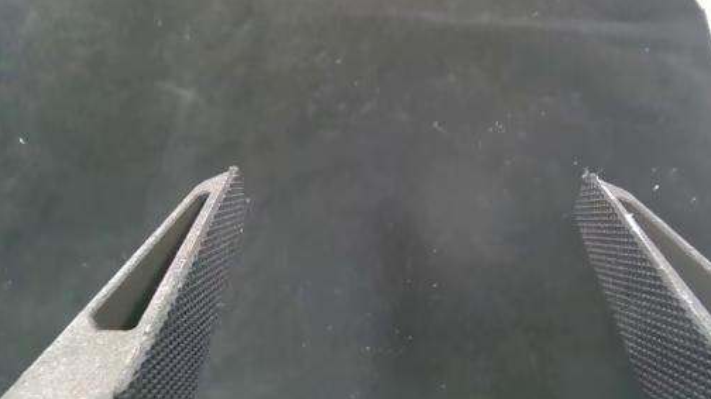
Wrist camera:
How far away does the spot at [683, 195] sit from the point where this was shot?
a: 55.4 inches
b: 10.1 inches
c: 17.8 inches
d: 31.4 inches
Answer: b
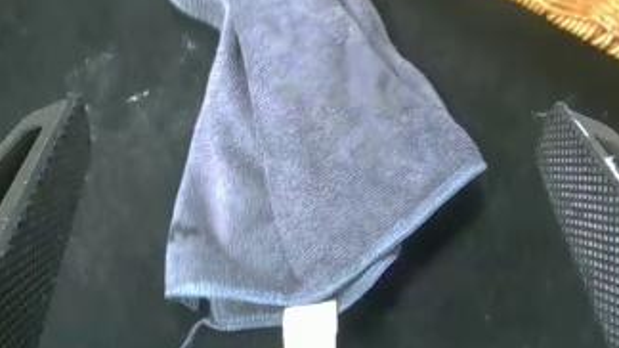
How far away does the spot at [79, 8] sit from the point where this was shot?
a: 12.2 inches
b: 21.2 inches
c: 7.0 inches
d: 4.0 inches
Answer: a
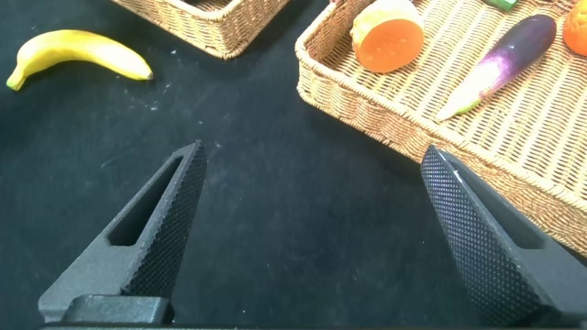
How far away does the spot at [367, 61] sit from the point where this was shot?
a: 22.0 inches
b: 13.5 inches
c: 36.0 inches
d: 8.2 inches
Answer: b
